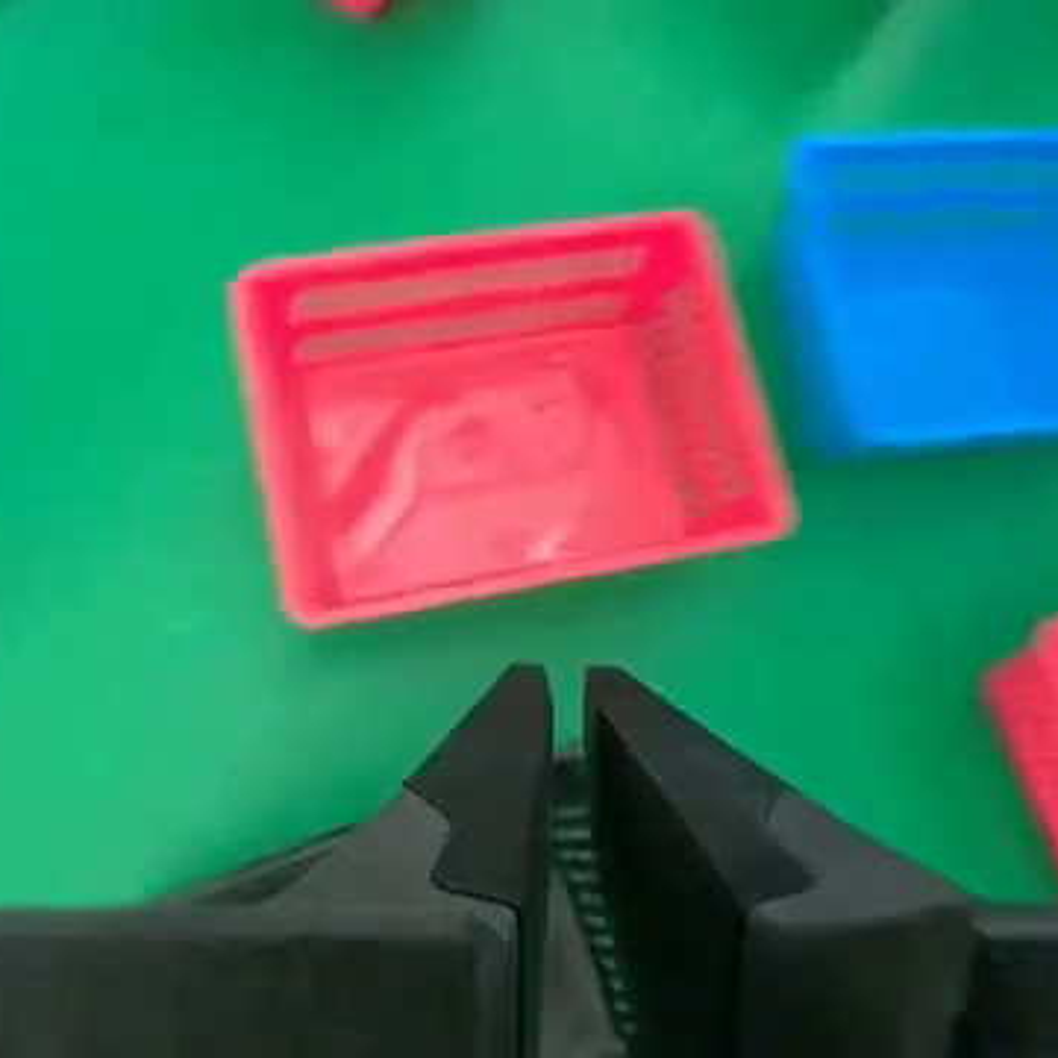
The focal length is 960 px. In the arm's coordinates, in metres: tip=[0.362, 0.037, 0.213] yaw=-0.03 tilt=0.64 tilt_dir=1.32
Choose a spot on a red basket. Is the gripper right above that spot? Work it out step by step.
Red basket: at (515, 430)
Spot straight below the gripper: (408, 771)
Error right in the picture ≈ 0.035 m
Error up in the picture ≈ 0.119 m
Picture right, in the arm's axes = (cos(yaw), sin(yaw)) = (cos(-0.03), sin(-0.03)) = (1.000, -0.030)
Picture up, in the arm's axes = (-sin(yaw), cos(yaw)) = (0.030, 1.000)
Move = error right × picture right + error up × picture up = 0.035 × (1.000, -0.030) + 0.119 × (0.030, 1.000) = (0.039, 0.118) m
Target = tip + move = (0.362, 0.037) + (0.039, 0.118) = (0.401, 0.155) m
Length of the move = √(0.039² + 0.118²) = 0.124 m
Lined up (within 0.02 m)? 0.124 ≥ 0.02, so no
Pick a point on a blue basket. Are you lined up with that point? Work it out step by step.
Blue basket: at (1006, 289)
Spot straight below the gripper: (408, 771)
Error right in the picture ≈ 0.239 m
Error up in the picture ≈ 0.191 m
Picture right, in the arm's axes = (cos(yaw), sin(yaw)) = (cos(-0.03), sin(-0.03)) = (1.000, -0.030)
Picture up, in the arm's axes = (-sin(yaw), cos(yaw)) = (0.030, 1.000)
Move = error right × picture right + error up × picture up = 0.239 × (1.000, -0.030) + 0.191 × (0.030, 1.000) = (0.245, 0.184) m
Target = tip + move = (0.362, 0.037) + (0.245, 0.184) = (0.607, 0.221) m
Length of the move = √(0.245² + 0.184²) = 0.306 m
Lined up (within 0.02 m)? 0.306 ≥ 0.02, so no
